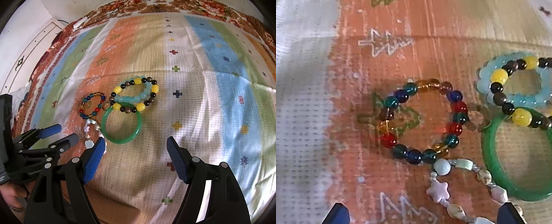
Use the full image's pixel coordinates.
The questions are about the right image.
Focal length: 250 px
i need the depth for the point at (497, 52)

roughly 21.5 cm

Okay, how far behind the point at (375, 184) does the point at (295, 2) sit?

roughly 6.7 cm

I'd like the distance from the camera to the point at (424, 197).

roughly 14.7 cm

